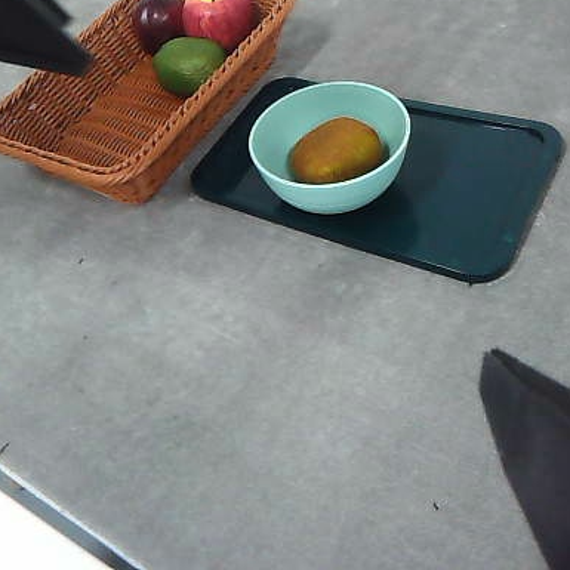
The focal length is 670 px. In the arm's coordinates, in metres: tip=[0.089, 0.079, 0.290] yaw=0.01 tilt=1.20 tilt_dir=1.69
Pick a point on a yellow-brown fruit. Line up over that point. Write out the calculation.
Yellow-brown fruit: at (338, 150)
Spot straight below the gripper: below the image
Error right in the image: about 0.021 m
Error up in the image: about 0.326 m
Image right, in the arm's axes = (cos(yaw), sin(yaw)) = (cos(0.01), sin(0.01)) = (1.000, 0.010)
Image up, in the arm's axes = (-sin(yaw), cos(yaw)) = (-0.010, 1.000)
Move = error right * image right + error up * image up = 0.021 * (1.000, 0.010) + 0.326 * (-0.010, 1.000) = (0.018, 0.326) m
New position = tip + move = (0.089, 0.079) + (0.018, 0.326) = (0.107, 0.405) m
Distance to move = sqrt(0.018^2 + 0.326^2) = 0.326 m
Already lined up (within 0.02 m)? 0.326 >= 0.02, so no
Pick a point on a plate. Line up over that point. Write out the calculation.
Plate: at (461, 193)
Spot straight below the gripper: below the image
Error right in the image: about 0.104 m
Error up in the image: about 0.305 m
Image right, in the arm's axes = (cos(yaw), sin(yaw)) = (cos(0.01), sin(0.01)) = (1.000, 0.010)
Image up, in the arm's axes = (-sin(yaw), cos(yaw)) = (-0.010, 1.000)
Move = error right * image right + error up * image up = 0.104 * (1.000, 0.010) + 0.305 * (-0.010, 1.000) = (0.101, 0.306) m
New position = tip + move = (0.089, 0.079) + (0.101, 0.306) = (0.190, 0.385) m
Distance to move = sqrt(0.101^2 + 0.306^2) = 0.322 m
Already lined up (within 0.02 m)? 0.322 >= 0.02, so no
